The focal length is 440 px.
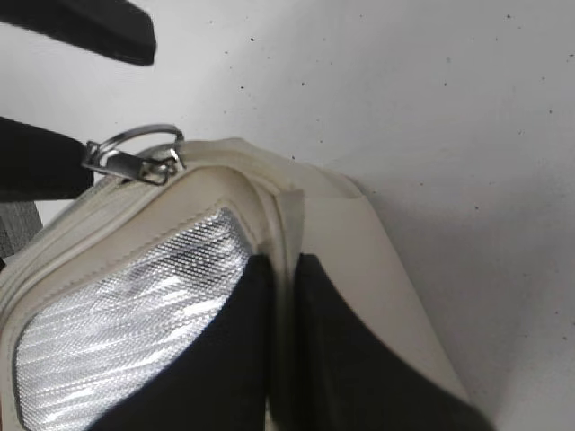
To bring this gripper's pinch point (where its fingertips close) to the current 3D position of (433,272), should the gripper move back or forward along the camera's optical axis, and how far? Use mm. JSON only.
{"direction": "forward", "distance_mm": 104}

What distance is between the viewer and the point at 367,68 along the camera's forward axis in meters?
0.234

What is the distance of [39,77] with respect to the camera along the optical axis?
32.8 centimetres

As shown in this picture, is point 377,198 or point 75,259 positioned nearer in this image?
point 75,259

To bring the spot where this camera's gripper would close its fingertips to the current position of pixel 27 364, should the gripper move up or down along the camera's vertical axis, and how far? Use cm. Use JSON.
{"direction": "down", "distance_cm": 3.1}

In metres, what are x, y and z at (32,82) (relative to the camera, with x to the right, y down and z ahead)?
(-0.191, -0.087, 0.332)

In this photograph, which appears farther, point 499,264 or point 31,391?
point 499,264

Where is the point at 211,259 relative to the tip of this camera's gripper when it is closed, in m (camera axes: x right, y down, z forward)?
(-0.020, -0.009, 0.001)

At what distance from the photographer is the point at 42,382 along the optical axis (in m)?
0.152

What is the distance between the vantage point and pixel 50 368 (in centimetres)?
14.9

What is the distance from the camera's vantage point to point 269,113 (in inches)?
10.11

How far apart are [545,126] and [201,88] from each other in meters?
0.189

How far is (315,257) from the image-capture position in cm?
11.6

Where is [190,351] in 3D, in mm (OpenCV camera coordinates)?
(-17, 26, 76)

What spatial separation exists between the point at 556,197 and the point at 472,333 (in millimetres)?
76

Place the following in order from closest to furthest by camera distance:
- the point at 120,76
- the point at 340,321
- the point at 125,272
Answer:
the point at 340,321 → the point at 125,272 → the point at 120,76

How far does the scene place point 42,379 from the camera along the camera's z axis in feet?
0.496

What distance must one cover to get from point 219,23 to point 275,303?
0.695 feet

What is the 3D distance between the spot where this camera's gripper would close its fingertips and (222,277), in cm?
1.8

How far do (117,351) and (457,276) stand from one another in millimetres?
161

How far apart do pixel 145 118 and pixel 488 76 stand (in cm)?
20.6

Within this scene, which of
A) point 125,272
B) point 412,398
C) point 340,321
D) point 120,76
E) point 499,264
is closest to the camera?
point 412,398

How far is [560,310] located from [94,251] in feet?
0.655

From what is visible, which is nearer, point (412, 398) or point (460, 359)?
point (412, 398)

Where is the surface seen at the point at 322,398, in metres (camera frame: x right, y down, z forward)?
(0.005, 0.028, 0.062)

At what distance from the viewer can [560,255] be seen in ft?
0.669

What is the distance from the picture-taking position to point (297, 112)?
250mm
